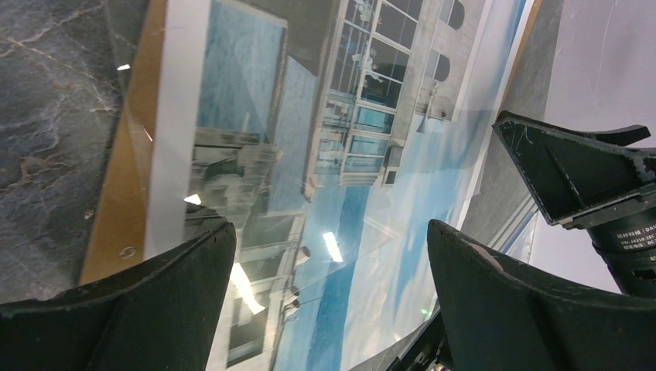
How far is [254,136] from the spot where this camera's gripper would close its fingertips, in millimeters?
52

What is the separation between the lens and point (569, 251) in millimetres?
572

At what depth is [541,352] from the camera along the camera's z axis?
0.221ft

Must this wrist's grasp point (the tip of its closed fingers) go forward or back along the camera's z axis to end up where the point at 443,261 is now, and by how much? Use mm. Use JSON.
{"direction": "back", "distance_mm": 25}

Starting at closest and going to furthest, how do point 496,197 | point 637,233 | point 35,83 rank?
point 35,83, point 637,233, point 496,197

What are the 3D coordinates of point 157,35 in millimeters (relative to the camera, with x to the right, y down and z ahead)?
(-59, -51, 112)

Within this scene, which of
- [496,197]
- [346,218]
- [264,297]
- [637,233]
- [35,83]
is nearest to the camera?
[35,83]

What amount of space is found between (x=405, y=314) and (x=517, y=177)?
0.245 meters

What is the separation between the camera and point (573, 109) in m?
0.437

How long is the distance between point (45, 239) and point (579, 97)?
53.6 cm

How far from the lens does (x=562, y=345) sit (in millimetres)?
61

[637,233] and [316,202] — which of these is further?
[637,233]

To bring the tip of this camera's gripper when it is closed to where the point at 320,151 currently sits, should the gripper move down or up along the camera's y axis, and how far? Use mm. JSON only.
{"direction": "up", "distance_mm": 37}

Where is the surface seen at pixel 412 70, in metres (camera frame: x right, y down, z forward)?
(0.050, -0.073, 0.210)

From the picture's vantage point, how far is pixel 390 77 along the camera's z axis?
197 mm

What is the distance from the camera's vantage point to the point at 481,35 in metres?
0.255

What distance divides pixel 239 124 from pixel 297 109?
31 millimetres

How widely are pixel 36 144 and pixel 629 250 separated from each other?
1.139 feet

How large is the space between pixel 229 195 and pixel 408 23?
140mm

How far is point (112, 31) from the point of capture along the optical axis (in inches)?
4.10

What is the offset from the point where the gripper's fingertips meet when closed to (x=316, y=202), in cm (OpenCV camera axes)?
(-0.7, -0.9, 3.8)

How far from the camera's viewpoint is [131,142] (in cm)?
11.7

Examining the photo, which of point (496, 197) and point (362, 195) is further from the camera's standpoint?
point (496, 197)

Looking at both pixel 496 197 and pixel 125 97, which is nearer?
pixel 125 97

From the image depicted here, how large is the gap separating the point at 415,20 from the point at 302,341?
213 mm

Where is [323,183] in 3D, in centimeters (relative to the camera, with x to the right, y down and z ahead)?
(-0.5, -0.2, 18.6)

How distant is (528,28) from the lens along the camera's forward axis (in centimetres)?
31.6
